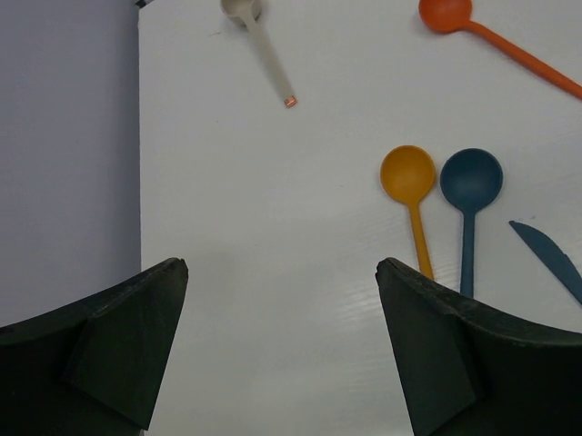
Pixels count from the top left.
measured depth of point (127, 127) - 18.3 inches
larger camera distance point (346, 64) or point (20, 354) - point (346, 64)
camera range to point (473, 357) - 2.8 inches
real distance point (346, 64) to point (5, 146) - 12.8 inches
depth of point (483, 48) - 11.4 inches
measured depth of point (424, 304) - 3.8 inches
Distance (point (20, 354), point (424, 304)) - 3.6 inches
